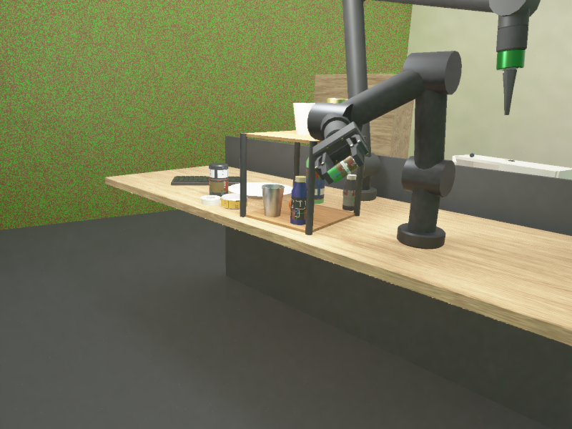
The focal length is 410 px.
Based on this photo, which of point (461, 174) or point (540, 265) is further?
point (461, 174)

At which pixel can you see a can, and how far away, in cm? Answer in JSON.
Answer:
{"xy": [231, 201], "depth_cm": 130.5}

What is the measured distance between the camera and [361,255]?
0.960 m

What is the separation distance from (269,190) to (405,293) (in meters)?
0.776

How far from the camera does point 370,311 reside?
175.0 centimetres

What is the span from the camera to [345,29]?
142.7 cm

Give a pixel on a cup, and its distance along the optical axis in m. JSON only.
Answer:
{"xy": [272, 199], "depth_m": 1.195}

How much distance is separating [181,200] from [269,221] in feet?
1.280

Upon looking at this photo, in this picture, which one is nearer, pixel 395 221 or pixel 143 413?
pixel 395 221

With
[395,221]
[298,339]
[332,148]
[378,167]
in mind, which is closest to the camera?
[332,148]

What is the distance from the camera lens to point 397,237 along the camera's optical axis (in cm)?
107.2

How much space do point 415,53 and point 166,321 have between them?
154.4cm

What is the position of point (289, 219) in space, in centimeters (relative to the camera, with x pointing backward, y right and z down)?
(-120.4, 1.1, 1.4)

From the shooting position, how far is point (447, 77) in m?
0.873

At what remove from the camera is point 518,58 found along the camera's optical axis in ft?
3.555

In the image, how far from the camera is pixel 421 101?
92.9 cm

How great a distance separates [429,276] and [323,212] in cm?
48.5

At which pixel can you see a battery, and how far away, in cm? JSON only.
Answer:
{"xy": [342, 169], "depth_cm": 73.0}

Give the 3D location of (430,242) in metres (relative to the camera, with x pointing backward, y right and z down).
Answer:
(-1.010, 0.355, 0.069)

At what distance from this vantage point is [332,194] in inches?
61.92
